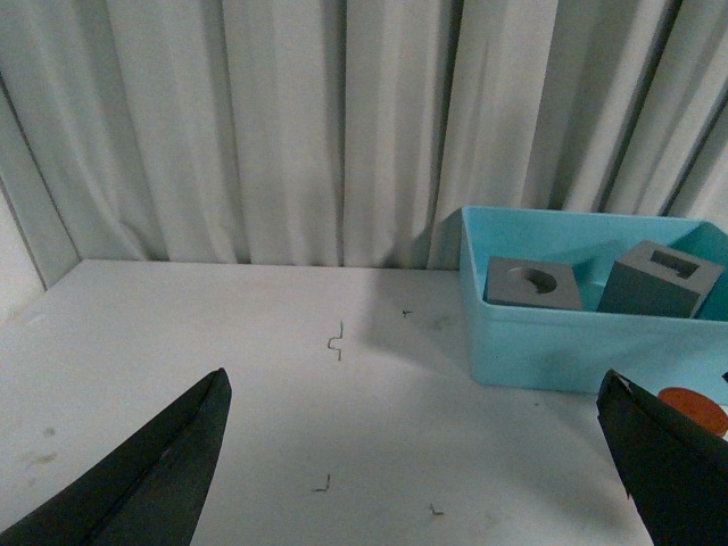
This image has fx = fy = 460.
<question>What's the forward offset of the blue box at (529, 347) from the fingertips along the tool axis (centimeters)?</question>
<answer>around 26.2 cm</answer>
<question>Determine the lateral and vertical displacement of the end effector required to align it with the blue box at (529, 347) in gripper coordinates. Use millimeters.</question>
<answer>right 149 mm, then down 200 mm</answer>
